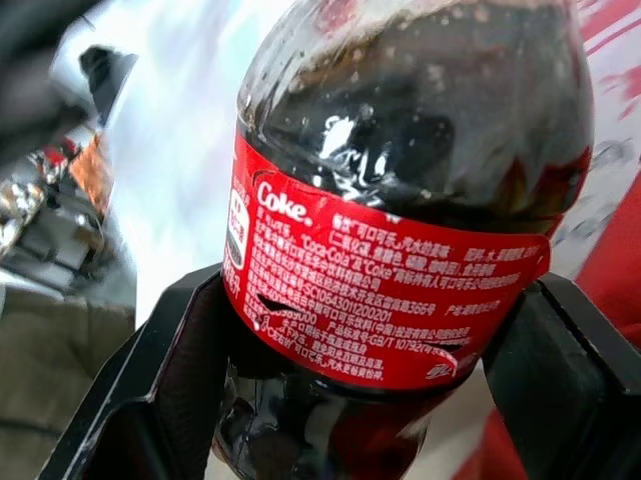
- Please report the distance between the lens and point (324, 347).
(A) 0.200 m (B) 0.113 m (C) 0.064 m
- C
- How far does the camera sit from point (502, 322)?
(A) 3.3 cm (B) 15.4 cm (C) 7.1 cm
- C
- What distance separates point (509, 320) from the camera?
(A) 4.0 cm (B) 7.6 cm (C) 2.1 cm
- B
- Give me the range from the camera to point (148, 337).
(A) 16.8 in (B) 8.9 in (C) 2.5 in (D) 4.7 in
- C
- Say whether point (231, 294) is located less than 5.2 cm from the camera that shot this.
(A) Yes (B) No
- B
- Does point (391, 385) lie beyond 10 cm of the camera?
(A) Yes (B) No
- B
